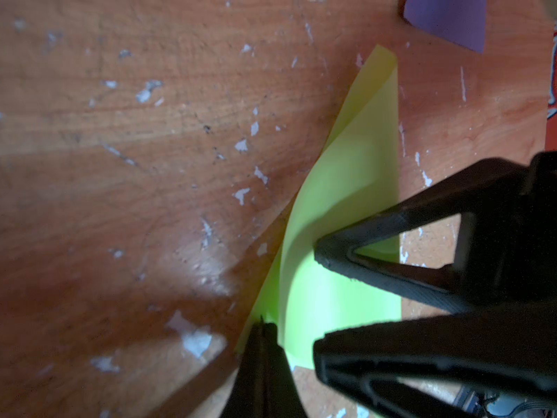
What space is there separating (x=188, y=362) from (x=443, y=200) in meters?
0.111

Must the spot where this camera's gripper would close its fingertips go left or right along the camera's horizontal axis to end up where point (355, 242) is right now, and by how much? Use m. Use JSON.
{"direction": "right", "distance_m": 0.041}

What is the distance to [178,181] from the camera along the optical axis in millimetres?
72

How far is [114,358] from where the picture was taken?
2.62 inches

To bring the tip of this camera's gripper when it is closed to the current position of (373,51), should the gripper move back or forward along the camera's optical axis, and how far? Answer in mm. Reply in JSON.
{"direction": "forward", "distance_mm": 29}

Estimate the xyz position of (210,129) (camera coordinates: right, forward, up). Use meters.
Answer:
(-0.023, 0.077, 0.025)

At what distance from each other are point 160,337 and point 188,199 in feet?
0.141

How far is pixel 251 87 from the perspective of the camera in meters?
0.084

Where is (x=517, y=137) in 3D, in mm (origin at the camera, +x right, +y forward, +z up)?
(303, 319, 86)

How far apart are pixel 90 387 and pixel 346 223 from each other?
11.3 centimetres

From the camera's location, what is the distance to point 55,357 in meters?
0.058

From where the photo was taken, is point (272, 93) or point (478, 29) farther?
point (478, 29)

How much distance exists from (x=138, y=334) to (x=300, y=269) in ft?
0.217

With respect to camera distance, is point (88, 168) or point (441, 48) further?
point (441, 48)

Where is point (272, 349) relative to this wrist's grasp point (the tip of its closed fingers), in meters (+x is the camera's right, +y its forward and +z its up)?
(0.005, -0.017, 0.004)

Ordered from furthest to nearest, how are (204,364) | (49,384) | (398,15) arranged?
(398,15) > (204,364) > (49,384)

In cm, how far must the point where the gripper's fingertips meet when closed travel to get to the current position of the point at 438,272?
8.9

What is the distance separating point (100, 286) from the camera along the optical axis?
0.205 feet

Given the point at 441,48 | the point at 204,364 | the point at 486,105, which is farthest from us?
the point at 486,105

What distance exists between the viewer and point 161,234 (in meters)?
0.071

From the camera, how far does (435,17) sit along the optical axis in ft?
0.525

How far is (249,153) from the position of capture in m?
0.087

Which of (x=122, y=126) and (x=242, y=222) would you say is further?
(x=242, y=222)

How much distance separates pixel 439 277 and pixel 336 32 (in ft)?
0.383

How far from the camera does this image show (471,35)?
0.199 m

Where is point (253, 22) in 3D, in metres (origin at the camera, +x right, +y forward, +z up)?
(-0.009, 0.082, 0.063)

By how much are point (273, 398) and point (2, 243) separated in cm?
7.5
